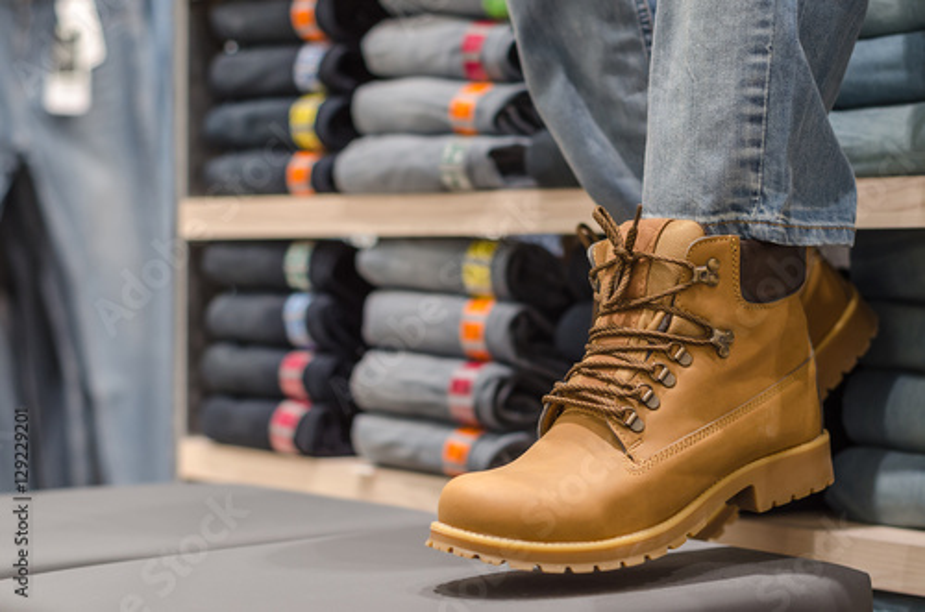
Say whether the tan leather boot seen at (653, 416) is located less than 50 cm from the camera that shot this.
no
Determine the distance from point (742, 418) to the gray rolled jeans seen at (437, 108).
62.6 cm
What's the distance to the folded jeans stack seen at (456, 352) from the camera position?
175.0 cm
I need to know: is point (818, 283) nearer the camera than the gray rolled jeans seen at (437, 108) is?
yes
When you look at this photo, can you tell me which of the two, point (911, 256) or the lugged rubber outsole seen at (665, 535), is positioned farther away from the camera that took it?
point (911, 256)
